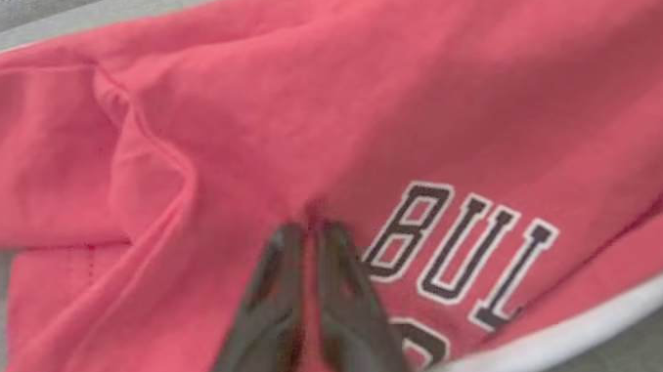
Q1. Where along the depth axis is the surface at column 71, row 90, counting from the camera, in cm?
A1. 10.9 centimeters.

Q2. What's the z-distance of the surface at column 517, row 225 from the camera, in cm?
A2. 9.7 centimeters.

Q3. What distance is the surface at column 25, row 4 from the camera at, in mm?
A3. 378 millimeters.

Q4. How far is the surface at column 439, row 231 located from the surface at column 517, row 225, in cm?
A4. 1.5 centimeters.

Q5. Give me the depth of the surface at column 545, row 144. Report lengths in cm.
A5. 9.8 centimeters.

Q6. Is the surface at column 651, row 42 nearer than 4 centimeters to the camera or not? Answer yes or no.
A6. No.

